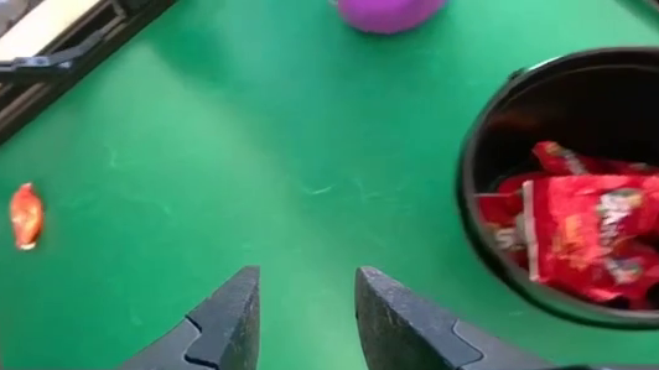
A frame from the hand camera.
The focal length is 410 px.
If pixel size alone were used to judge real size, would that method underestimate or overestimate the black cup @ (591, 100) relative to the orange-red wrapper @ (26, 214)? overestimate
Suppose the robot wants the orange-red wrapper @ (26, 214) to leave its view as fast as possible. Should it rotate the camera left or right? right
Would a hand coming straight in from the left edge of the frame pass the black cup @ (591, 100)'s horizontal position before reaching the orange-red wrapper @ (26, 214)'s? no
